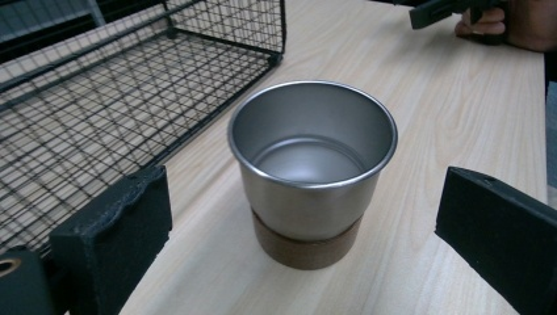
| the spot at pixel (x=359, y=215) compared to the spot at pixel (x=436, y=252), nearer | spot at pixel (x=359, y=215) |
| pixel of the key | Not in frame. |
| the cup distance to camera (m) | 0.176 |
